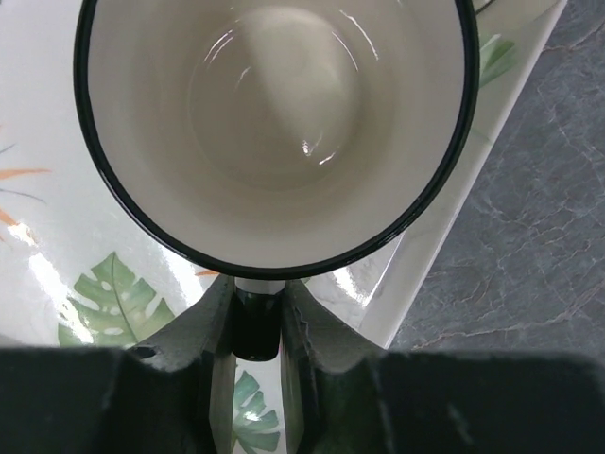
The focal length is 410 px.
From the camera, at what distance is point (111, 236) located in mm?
193

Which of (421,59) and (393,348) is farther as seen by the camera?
(393,348)

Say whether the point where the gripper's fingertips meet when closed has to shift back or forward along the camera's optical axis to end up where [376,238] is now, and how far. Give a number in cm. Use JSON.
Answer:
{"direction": "back", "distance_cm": 5.5}

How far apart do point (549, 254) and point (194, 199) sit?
7.16 inches

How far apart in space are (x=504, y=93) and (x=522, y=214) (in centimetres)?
5.9

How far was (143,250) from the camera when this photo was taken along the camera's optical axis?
19.5cm

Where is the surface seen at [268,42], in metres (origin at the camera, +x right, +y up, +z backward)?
(-0.011, 0.061, -0.134)

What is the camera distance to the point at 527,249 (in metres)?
0.209

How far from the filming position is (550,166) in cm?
20.1

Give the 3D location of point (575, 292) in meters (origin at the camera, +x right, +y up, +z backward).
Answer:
(0.134, -0.033, -0.215)

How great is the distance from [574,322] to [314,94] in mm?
181

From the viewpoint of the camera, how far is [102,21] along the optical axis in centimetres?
8.5

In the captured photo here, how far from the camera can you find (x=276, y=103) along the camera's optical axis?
0.137 m

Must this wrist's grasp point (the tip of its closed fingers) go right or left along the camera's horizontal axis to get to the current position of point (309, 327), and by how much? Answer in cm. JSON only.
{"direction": "right", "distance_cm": 1.8}

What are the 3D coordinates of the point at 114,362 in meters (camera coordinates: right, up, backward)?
(-0.015, -0.011, -0.032)

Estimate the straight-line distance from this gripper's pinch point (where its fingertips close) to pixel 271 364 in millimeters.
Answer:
84

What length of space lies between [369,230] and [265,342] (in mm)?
49

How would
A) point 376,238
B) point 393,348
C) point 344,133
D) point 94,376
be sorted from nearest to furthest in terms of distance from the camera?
point 94,376
point 376,238
point 344,133
point 393,348

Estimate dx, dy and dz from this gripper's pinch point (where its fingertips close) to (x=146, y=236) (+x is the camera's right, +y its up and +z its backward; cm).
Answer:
(-6.0, 1.2, -4.5)

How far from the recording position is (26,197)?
18.7cm

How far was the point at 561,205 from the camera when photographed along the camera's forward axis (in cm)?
20.6

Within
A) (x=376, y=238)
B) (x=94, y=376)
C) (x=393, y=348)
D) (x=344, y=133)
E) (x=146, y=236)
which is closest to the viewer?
(x=94, y=376)

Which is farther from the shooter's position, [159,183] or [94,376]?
[159,183]

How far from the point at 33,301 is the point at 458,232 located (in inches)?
8.61

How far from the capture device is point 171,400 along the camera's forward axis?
47mm

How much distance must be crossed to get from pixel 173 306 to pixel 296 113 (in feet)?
0.394
